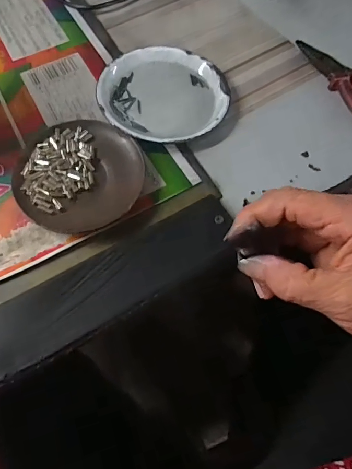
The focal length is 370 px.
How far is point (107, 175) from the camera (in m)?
0.33
